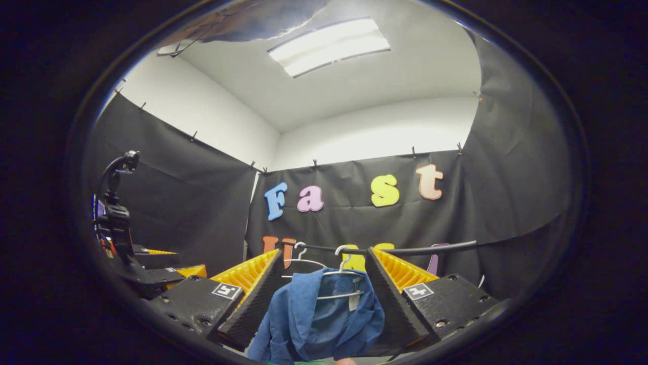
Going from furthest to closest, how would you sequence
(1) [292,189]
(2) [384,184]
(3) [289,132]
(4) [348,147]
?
(3) [289,132] > (4) [348,147] > (1) [292,189] > (2) [384,184]

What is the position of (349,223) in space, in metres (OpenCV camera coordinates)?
(0.160, 0.281, 1.039)

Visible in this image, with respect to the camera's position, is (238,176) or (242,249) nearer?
(242,249)

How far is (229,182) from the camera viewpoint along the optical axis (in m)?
1.096

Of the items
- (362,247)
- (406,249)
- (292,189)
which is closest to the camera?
(406,249)

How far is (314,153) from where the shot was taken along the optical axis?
2363 millimetres

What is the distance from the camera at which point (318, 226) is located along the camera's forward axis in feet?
3.618

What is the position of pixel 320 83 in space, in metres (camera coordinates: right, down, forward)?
(-0.077, -1.877, 2.124)

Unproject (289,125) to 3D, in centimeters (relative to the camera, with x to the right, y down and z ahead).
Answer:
(-72.5, -138.2, 303.5)

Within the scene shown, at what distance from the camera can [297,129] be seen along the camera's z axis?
291.4 cm

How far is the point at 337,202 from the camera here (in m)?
1.143

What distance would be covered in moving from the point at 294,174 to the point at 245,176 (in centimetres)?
41.6

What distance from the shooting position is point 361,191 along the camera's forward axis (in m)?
1.126

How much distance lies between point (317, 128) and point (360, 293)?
9.110ft

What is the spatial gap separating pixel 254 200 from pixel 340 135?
1.686 meters

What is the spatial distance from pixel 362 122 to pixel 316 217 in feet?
6.257

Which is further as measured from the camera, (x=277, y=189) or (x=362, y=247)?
(x=277, y=189)

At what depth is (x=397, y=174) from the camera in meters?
1.103

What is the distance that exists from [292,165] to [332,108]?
1.385 metres

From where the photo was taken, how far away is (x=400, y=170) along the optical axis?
1.111 meters

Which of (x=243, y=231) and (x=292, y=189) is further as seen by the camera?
(x=292, y=189)

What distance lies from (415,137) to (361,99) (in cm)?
126.5

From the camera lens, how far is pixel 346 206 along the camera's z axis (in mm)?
1110
